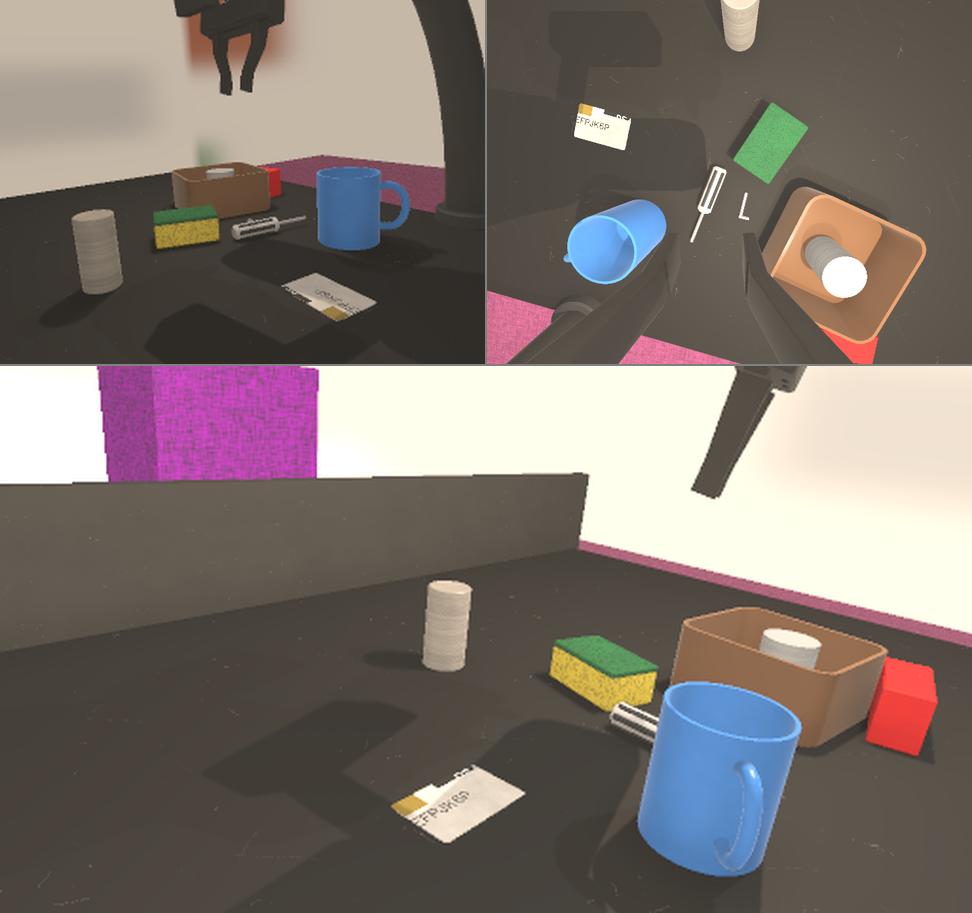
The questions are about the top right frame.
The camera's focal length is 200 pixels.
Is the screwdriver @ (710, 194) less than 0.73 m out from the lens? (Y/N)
Y
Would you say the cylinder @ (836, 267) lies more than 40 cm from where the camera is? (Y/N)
N
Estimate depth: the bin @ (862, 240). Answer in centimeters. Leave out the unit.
32.0
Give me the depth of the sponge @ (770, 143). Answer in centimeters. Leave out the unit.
27.4
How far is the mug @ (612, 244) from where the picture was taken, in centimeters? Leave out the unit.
31.3
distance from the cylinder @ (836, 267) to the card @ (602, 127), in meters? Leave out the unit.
0.395
